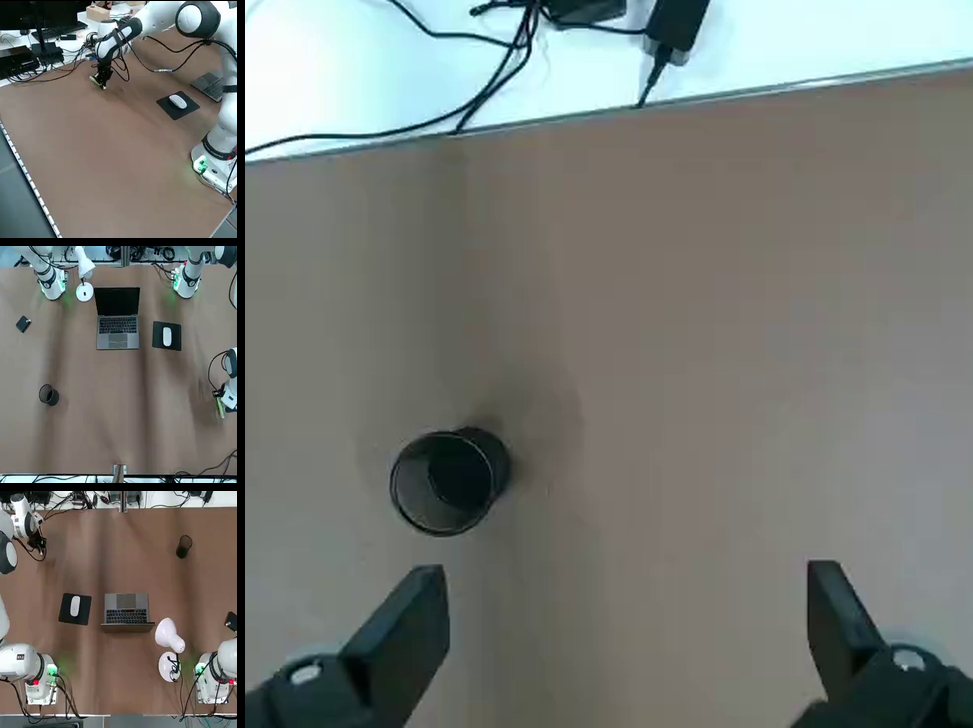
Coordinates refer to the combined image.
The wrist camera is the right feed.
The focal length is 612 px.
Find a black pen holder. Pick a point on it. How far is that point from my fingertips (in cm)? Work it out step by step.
Where the fingertips would meet: pixel (632, 566), depth ≈ 15.6 cm
Black pen holder: pixel (449, 479), depth ≈ 61.1 cm
Ahead = object depth - fingertip depth = 61.1 - 15.6 = 45.5 cm
Right of the fingertips ≈ -20.9 cm
Down from the fingertips ≈ 7.3 cm
Total distance = sqrt(ahead^2 + right^2 + down^2) = sqrt(45.5^2 + (-20.9)^2 + 7.3^2) = 50.6 cm
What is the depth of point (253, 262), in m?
0.62
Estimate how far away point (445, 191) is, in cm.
63.3
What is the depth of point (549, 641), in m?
0.61
